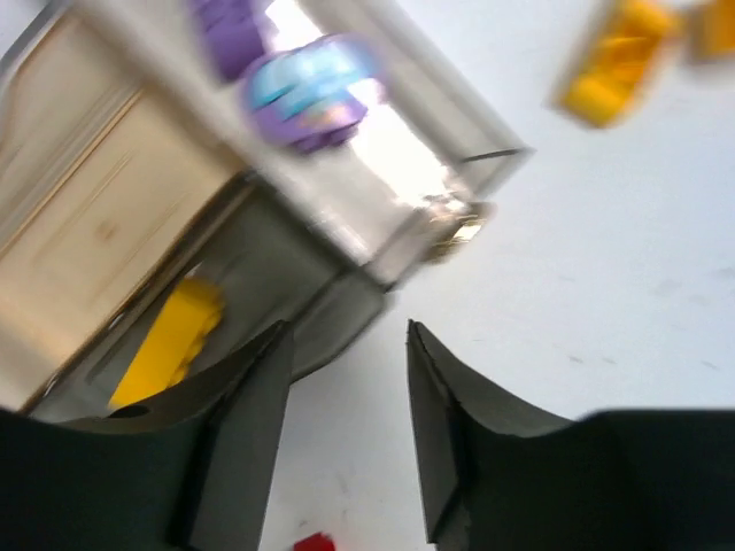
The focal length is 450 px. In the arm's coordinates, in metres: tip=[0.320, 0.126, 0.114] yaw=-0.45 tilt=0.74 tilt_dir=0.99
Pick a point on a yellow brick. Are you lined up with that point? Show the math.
Yellow brick: at (170, 340)
Spot straight below the gripper: (336, 285)
Offset right in the picture ~ -0.077 m
Offset up in the picture ~ -0.018 m
Picture right, in the arm's axes = (cos(yaw), sin(yaw)) = (cos(-0.45), sin(-0.45)) = (0.900, -0.435)
Picture up, in the arm's axes = (-sin(yaw), cos(yaw)) = (0.435, 0.900)
Move = offset right * picture right + offset up * picture up = -0.077 * (0.900, -0.435) + (-0.018) * (0.435, 0.900) = (-0.077, 0.017) m
Goal = tip + move = (0.320, 0.126) + (-0.077, 0.017) = (0.243, 0.143) m
Length of the move = sqrt((-0.077)**2 + 0.017**2) = 0.079 m
Lined up (within 0.02 m)? 0.079 >= 0.02, so no
